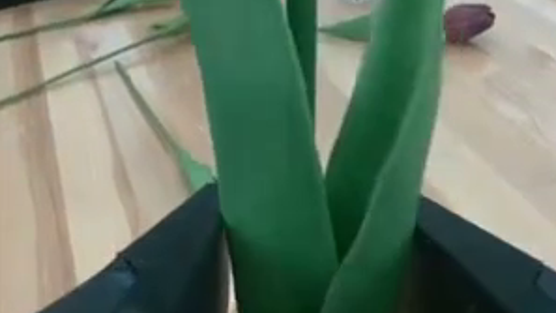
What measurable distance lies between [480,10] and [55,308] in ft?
1.790

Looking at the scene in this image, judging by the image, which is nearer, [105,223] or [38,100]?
[105,223]

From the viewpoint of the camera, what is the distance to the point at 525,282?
0.071m

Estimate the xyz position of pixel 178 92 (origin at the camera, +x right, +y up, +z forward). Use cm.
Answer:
(-8.7, 5.6, 52.5)

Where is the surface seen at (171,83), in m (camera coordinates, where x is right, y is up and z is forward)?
(-0.096, 0.066, 0.537)

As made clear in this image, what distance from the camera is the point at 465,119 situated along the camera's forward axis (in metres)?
0.470

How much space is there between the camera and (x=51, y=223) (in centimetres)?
40.7

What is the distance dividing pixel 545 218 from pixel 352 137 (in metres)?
0.332

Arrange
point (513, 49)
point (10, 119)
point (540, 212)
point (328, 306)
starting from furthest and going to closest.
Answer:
1. point (513, 49)
2. point (10, 119)
3. point (540, 212)
4. point (328, 306)

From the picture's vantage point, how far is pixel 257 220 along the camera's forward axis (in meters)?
0.090

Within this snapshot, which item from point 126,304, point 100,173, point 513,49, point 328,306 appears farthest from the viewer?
point 513,49

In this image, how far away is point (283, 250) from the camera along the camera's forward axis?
90 millimetres

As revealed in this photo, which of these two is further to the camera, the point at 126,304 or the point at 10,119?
the point at 10,119

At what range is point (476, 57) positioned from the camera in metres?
0.541

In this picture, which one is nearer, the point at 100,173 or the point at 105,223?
the point at 105,223

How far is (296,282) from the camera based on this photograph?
0.091 m

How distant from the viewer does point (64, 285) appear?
0.365m

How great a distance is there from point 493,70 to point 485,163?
0.129m

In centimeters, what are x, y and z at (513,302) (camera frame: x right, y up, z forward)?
(2.5, -1.6, 6.7)

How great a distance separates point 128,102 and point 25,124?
0.087 meters

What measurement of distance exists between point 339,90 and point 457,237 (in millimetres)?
432

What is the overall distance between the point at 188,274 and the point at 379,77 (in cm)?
4.5

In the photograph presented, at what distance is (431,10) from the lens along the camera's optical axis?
9.6 centimetres
